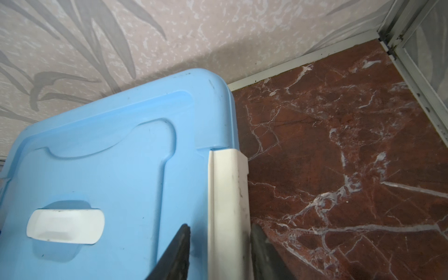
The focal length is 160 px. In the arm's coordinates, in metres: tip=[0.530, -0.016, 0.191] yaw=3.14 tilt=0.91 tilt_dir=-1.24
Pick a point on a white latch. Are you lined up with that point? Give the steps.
White latch: at (227, 193)
Going straight down, the gripper lands at: (216, 231)
Gap right in the picture: about 0.010 m
Gap up in the picture: about 0.019 m
Picture right, in the arm's axes = (cos(yaw), sin(yaw)) = (cos(3.14), sin(3.14)) = (-1.000, 0.002)
Picture up, in the arm's axes = (-sin(yaw), cos(yaw)) = (-0.002, -1.000)
Move = gap right * picture right + gap up * picture up = 0.010 * (-1.000, 0.002) + 0.019 * (-0.002, -1.000) = (-0.010, -0.019) m
Goal = tip + move = (0.530, -0.016) + (-0.010, -0.019) = (0.520, -0.035) m
Distance to move = sqrt((-0.010)^2 + (-0.019)^2) = 0.021 m
Lined up (within 0.02 m)? 0.021 >= 0.02, so no
